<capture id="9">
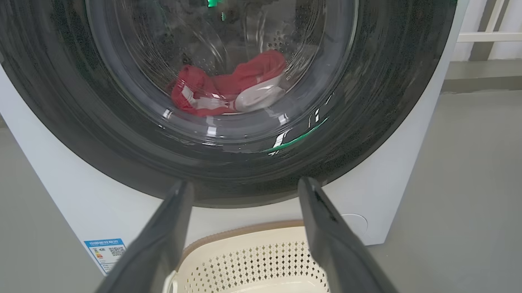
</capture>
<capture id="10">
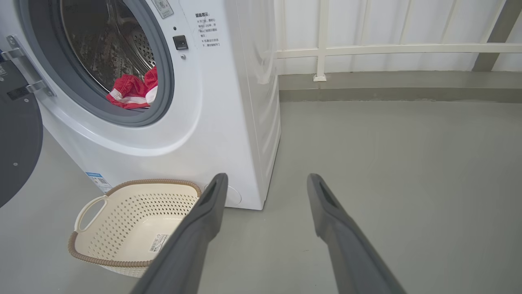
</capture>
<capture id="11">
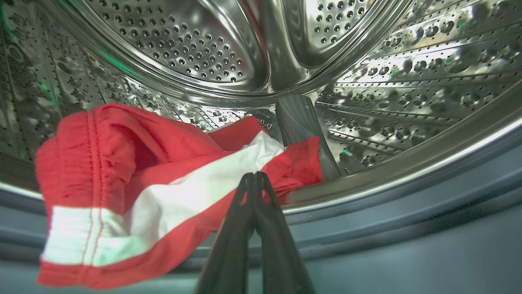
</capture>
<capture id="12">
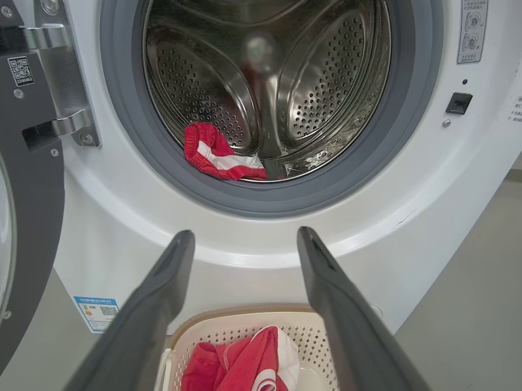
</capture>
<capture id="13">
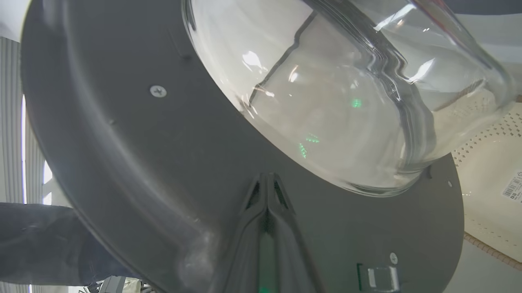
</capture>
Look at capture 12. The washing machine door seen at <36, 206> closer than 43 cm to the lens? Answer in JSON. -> {"estimate": true}
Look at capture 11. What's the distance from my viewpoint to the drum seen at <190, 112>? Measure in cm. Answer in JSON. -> {"estimate_cm": 34.3}
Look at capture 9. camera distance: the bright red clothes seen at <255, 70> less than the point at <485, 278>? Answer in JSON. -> {"estimate": true}
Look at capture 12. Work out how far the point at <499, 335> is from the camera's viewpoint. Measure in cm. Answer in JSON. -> {"estimate_cm": 55.0}
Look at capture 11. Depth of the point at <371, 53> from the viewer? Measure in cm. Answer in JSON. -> {"estimate_cm": 30.1}
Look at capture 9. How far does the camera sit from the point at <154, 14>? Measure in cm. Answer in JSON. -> {"estimate_cm": 34.9}
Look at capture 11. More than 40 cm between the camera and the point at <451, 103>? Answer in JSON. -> {"estimate": false}
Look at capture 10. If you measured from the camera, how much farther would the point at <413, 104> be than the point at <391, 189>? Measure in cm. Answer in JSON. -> {"estimate_cm": 35.5}
